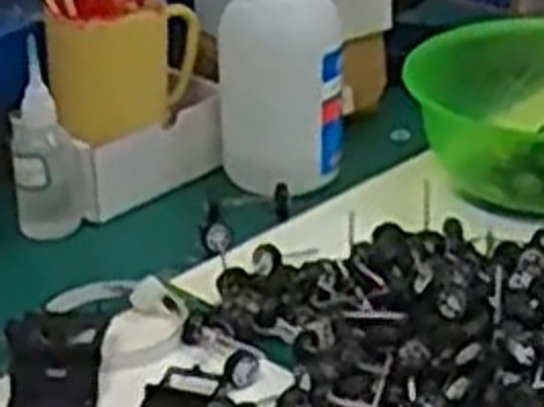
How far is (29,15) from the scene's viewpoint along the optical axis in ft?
2.945

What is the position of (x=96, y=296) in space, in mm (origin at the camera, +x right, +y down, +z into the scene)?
(-102, 54, 767)

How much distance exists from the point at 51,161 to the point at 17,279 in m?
0.078

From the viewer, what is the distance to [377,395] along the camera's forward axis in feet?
2.176

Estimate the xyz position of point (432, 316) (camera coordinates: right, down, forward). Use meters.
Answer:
(0.084, 0.059, 0.703)

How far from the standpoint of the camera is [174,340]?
72.9 centimetres

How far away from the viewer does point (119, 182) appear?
87.7cm

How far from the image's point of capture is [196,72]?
0.924 m

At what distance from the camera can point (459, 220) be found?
0.831 metres

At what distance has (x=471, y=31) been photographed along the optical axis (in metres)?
0.933

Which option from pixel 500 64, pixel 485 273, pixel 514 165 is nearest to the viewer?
pixel 485 273

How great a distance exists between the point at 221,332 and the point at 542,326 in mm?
172

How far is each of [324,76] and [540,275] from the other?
0.221 metres

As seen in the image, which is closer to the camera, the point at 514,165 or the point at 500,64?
the point at 514,165

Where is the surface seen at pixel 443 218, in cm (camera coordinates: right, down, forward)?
(10.5, 1.0, 83.6)

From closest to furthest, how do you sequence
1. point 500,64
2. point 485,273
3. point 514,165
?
point 485,273
point 514,165
point 500,64

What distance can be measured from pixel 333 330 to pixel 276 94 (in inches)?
8.45

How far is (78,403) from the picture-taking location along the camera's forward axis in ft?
2.218

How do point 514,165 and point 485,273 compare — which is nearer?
point 485,273

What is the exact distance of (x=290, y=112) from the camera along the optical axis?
0.878 metres

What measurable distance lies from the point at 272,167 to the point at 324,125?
4.5cm

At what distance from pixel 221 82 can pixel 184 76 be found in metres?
0.040
